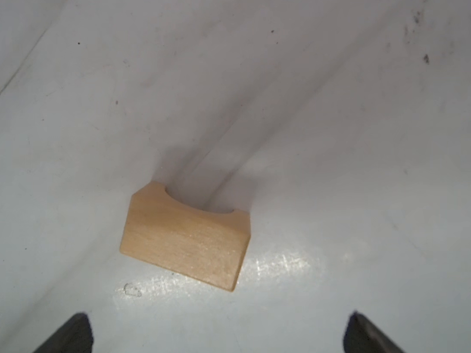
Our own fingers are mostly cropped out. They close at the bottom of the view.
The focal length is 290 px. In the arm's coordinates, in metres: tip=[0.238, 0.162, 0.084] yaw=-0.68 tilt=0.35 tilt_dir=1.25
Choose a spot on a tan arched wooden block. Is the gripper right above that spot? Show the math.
Tan arched wooden block: pixel (184, 237)
Where the gripper would land: (225, 265)
Offset right in the image ≈ -0.019 m
Offset up in the image ≈ 0.013 m
Image right, in the arm's axes = (cos(yaw), sin(yaw)) = (cos(-0.68), sin(-0.68)) = (0.778, -0.629)
Image up, in the arm's axes = (-sin(yaw), cos(yaw)) = (0.629, 0.778)
Move = offset right × image right + offset up × image up = -0.019 × (0.778, -0.629) + 0.013 × (0.629, 0.778) = (-0.007, 0.022) m
Target = tip + move = (0.238, 0.162) + (-0.007, 0.022) = (0.231, 0.184) m
Length of the move = √((-0.007)² + 0.022²) = 0.023 m
Lined up (within 0.02 m)? 0.023 ≥ 0.02, so no
